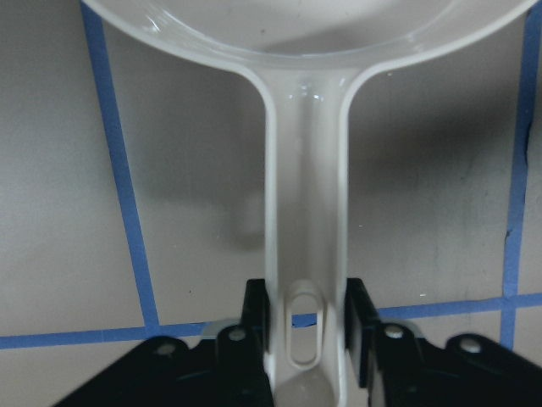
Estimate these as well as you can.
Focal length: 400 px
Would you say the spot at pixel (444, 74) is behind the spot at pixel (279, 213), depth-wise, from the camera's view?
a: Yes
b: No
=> a
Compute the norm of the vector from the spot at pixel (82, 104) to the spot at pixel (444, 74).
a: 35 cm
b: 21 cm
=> b
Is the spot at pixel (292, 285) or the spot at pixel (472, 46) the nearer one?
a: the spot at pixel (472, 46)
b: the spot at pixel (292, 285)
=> b
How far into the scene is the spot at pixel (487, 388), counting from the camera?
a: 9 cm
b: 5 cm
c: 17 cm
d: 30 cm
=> a
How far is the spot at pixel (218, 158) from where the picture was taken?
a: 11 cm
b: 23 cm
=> b
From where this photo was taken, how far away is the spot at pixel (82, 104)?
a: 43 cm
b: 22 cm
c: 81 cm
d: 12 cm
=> b
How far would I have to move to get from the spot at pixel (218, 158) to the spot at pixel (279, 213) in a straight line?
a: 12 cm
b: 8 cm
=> b
